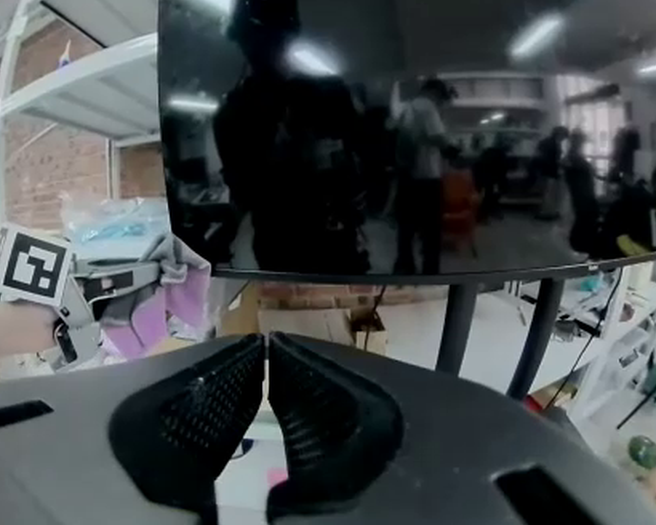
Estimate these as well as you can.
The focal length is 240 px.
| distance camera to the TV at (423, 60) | 0.218 m |
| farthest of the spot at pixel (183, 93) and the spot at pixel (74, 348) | the spot at pixel (183, 93) |
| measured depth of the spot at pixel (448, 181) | 0.268 m |
